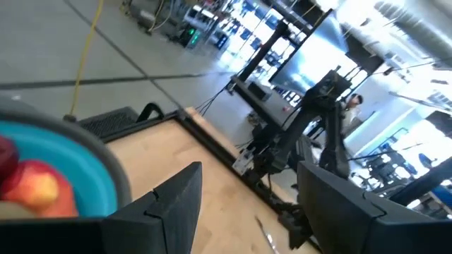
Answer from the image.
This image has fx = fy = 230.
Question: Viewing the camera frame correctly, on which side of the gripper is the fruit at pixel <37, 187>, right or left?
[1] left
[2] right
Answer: 1

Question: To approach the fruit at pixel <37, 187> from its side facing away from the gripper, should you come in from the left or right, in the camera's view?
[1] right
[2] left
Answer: 2

